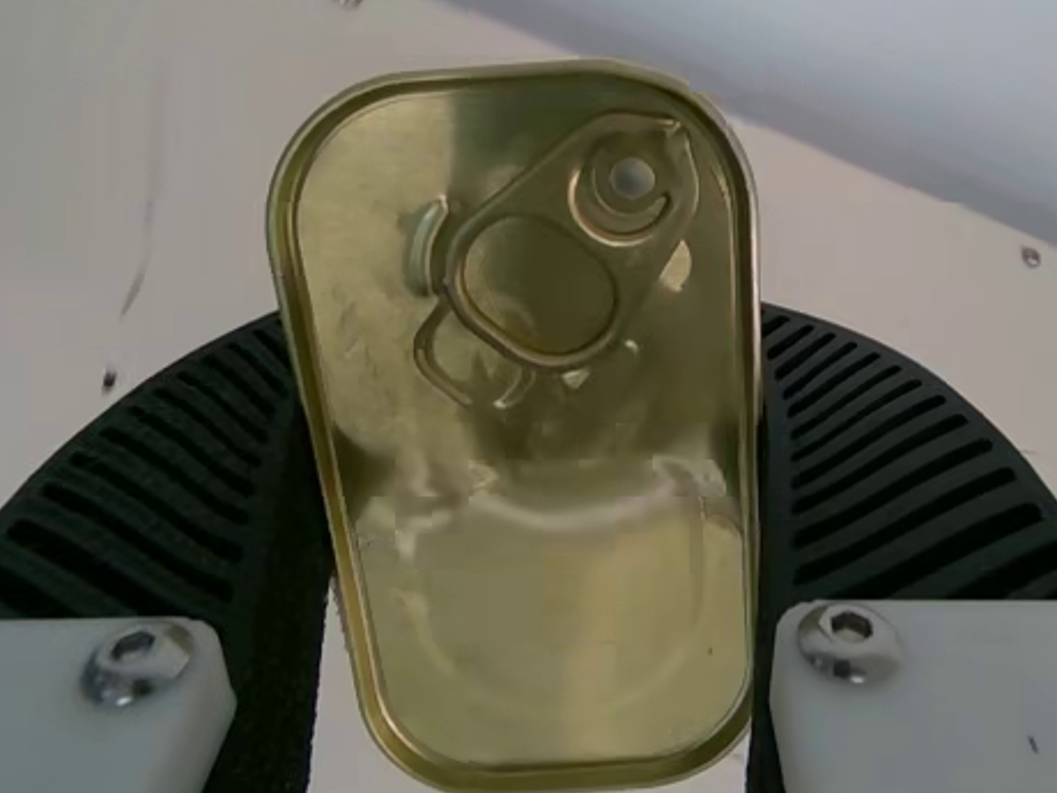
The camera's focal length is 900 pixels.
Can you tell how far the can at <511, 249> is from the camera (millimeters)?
about 98 millimeters
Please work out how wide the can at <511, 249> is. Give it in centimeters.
about 5.0 centimeters
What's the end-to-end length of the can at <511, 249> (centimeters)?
about 8.7 centimeters
